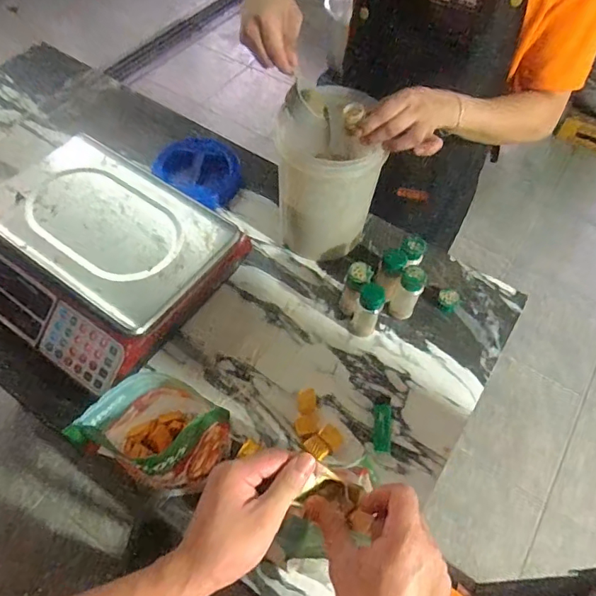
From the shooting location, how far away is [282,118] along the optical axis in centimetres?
69.9

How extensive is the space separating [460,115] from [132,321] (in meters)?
0.55

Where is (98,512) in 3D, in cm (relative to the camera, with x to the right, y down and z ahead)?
(-58.5, 62.8, 143.4)

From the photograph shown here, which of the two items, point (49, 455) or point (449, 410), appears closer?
point (449, 410)

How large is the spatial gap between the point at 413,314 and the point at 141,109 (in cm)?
77.5

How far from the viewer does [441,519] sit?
141.4 centimetres

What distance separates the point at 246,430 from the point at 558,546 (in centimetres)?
125.0

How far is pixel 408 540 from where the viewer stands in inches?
14.21

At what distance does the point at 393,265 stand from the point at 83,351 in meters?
0.47

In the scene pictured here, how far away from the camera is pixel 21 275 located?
0.72m

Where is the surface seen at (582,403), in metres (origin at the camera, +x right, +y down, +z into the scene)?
(0.999, 0.368, 1.719)

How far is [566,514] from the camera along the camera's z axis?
4.861 feet

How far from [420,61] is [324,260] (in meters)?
0.35

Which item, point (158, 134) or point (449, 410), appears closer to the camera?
point (449, 410)

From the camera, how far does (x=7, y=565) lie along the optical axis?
1352 mm

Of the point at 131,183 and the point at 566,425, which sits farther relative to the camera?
the point at 566,425

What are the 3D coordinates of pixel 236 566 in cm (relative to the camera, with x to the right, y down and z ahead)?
(-4.7, 20.4, 37.3)

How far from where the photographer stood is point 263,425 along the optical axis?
68.6 centimetres

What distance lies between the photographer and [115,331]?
2.164ft

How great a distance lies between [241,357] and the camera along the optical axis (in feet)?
2.43

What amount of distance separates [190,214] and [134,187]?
10.4 centimetres

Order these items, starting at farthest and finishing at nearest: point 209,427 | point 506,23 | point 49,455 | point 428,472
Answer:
point 49,455 → point 506,23 → point 428,472 → point 209,427

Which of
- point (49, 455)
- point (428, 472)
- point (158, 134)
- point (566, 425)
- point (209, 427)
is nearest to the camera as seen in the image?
point (209, 427)
